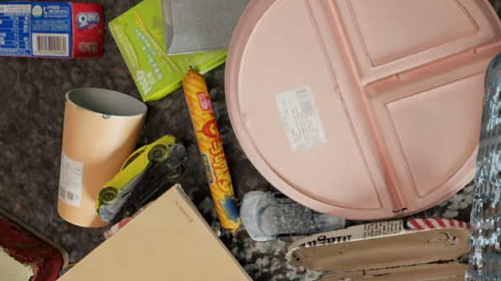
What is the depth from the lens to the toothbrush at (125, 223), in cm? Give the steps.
Opposite edges: (66, 266), (221, 233)
Real span parallel to the image plane ≈ 15.3 cm
Apparent span = √((221 - 66)² + (266 - 233)²) = 158 px
Focal length ≈ 770 px
Distance from the camera = focal length · real span / apparent span = 770 · 15.3 / 158 = 74.6 cm
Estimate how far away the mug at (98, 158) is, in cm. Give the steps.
Opposite edges: (107, 89), (92, 228)
Real span parallel to the image plane ≈ 13.7 cm
Apparent span = √((107 - 92)² + (228 - 89)²) = 140 px
Distance from the camera = focal length · real span / apparent span = 770 · 13.7 / 140 = 75.3 cm
